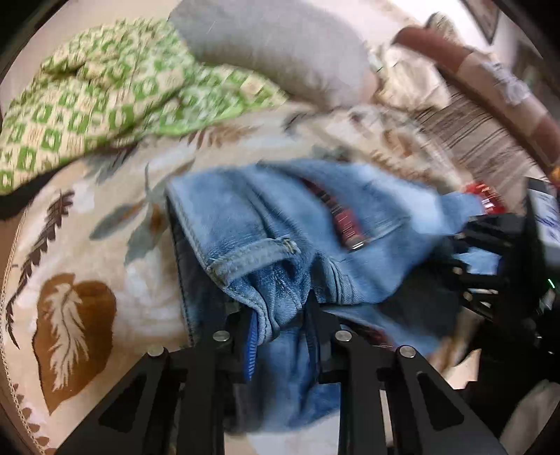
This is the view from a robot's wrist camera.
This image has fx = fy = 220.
> Is the spot at pixel [395, 367] or the spot at pixel [304, 293] the nearer one?
the spot at pixel [395, 367]
> How much extra depth does the spot at pixel [348, 62] have over the spot at pixel [230, 268]? Round it.
about 12 in
> From the camera's point of view, is the spot at pixel [152, 212] or the spot at pixel [215, 191] farther away?
the spot at pixel [152, 212]
> The spot at pixel [337, 276] is how far from the camera? Round it.
about 5 in
